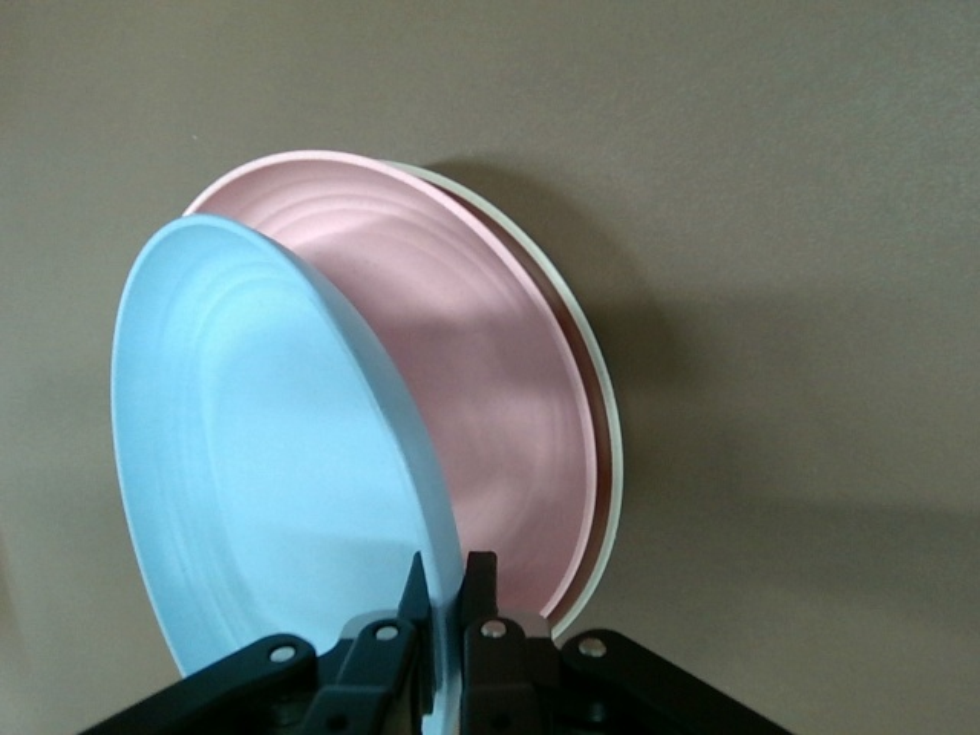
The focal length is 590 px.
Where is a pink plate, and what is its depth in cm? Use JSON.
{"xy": [481, 328], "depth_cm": 19.9}
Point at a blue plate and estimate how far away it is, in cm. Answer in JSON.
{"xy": [284, 490], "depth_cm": 21.0}
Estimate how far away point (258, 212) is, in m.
0.219
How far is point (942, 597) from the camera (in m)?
0.163
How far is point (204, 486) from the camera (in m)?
0.230
